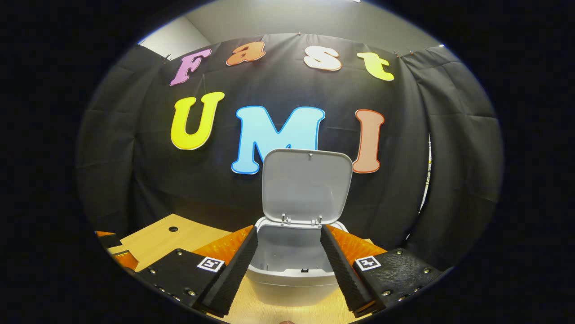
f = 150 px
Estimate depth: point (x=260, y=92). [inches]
19.7 inches
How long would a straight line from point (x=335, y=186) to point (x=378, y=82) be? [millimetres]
642 millimetres
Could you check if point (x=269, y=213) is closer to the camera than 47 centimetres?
Yes
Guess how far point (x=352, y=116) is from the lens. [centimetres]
49.9 centimetres
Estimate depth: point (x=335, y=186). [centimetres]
30.3 centimetres
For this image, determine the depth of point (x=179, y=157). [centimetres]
53.1 centimetres
